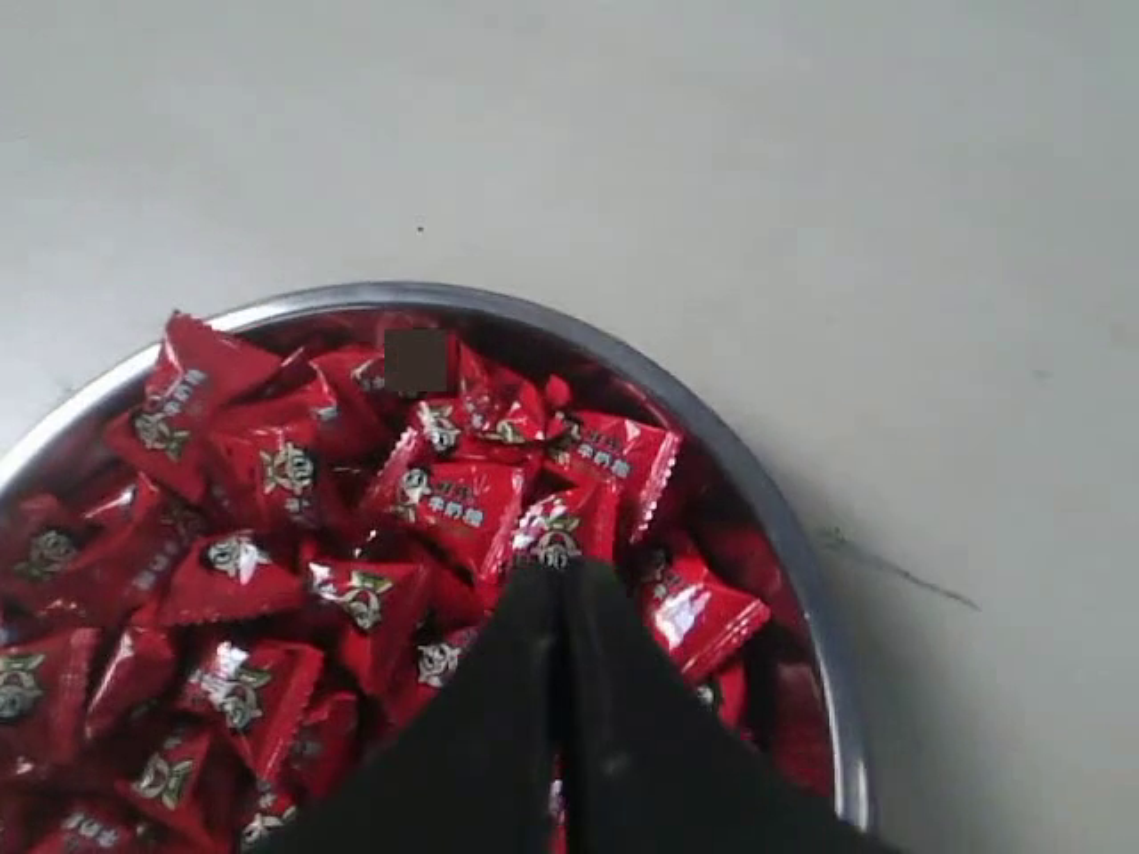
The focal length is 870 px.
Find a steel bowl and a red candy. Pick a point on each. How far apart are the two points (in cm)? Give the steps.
Steel bowl: at (61, 452), depth ≈ 23.3 cm
Red candy: at (207, 365), depth ≈ 23.0 cm
Gap across the image ≈ 4.6 cm
Depth gap = 23.3 - 23.0 = 0.3 cm
Total distance = √(gap across the image² + depth gap²) = √(4.6² + 0.3²) = 4.6 cm
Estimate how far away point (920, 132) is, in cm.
29.0
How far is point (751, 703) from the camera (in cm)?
21.4
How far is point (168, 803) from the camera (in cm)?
19.3
